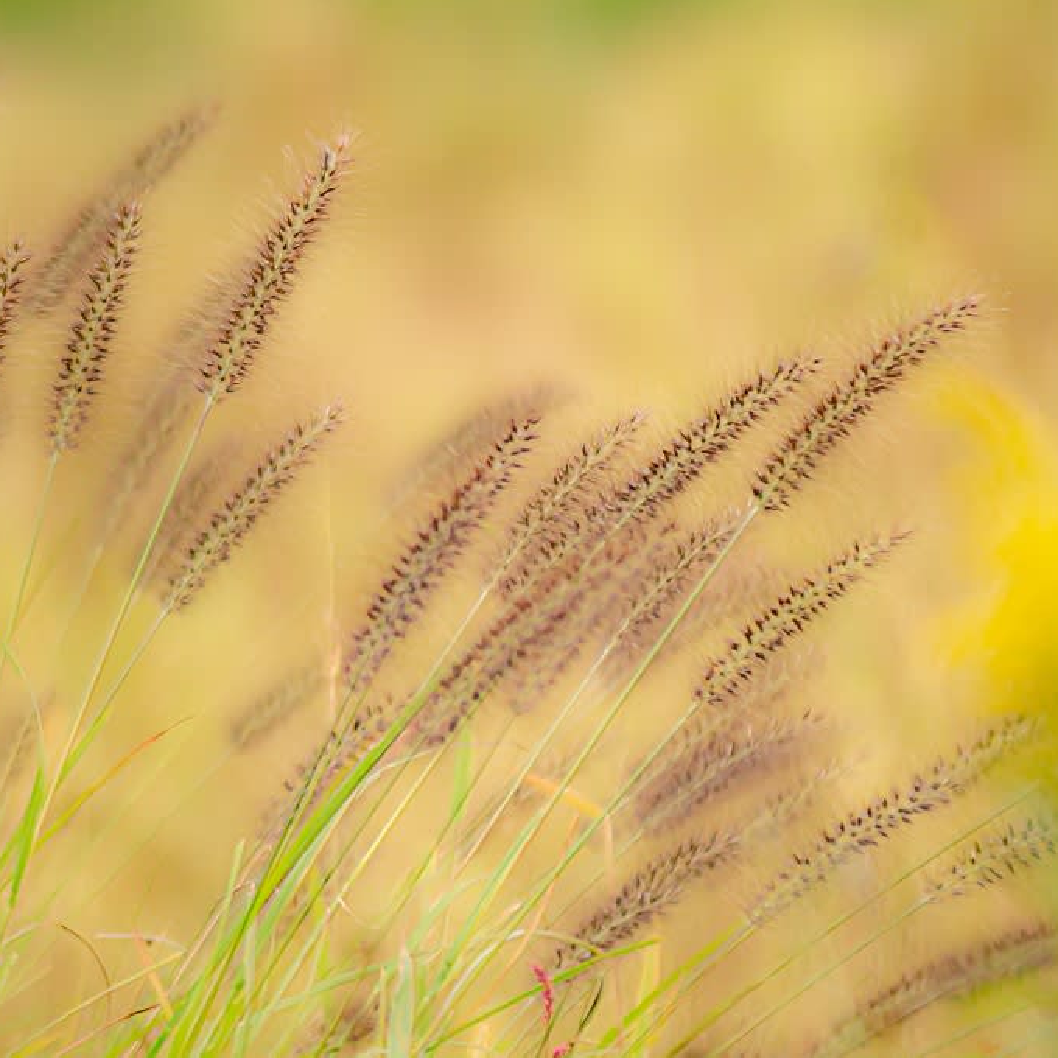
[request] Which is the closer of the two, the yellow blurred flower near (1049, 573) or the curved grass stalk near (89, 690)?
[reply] the yellow blurred flower
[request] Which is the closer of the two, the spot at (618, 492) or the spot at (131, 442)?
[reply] the spot at (618, 492)
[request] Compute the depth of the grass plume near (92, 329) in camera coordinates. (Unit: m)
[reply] 0.825 meters
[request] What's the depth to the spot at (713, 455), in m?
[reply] 0.814 meters
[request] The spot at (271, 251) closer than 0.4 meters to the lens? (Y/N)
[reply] N
